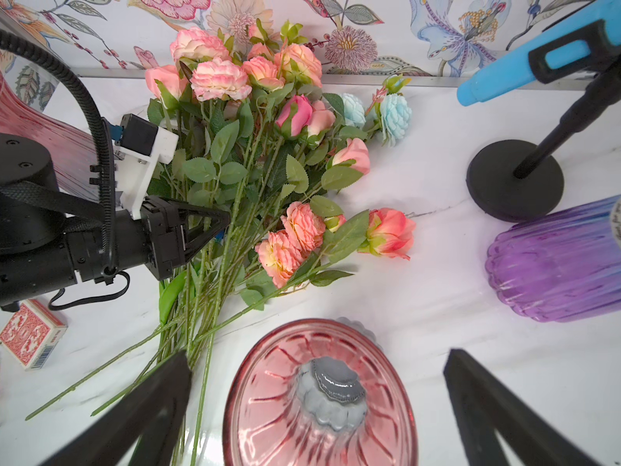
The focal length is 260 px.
**Question:** Camera-to-pixel 241,104 range?
**Answer:** 33.7 cm

**Question:** Say the depth of pixel 589,364.
**Answer:** 28.6 cm

**Question:** What is the depth value of pixel 486,301?
**Answer:** 32.2 cm

**Question:** Pixel 382,215 and pixel 167,379: which one is nearer to the camera?
**Answer:** pixel 167,379

**Question:** Pixel 513,288: more than 38 cm from the lens or not?
**Answer:** nope

**Question:** From pixel 167,379, how far is pixel 241,104?
**Answer:** 32.5 cm

**Question:** Pixel 267,157: less than 17 cm from camera?
**Answer:** nope

